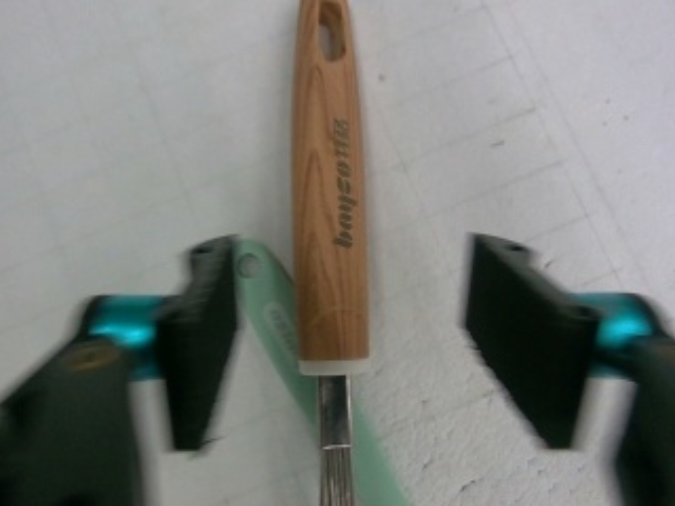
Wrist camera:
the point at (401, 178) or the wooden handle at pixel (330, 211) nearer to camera wooden handle at pixel (330, 211)
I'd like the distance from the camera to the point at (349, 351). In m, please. 0.125
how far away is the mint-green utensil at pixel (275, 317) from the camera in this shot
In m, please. 0.138
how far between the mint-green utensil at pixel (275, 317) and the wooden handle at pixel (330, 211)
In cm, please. 3.6
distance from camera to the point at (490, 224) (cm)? 14.8
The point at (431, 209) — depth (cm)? 14.8
